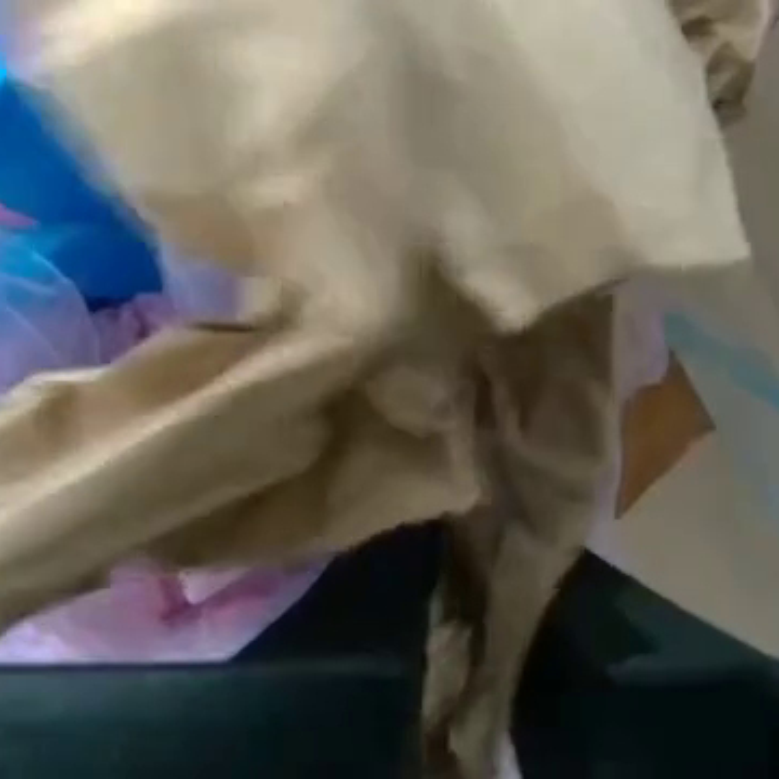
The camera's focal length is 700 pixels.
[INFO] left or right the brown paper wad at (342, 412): left
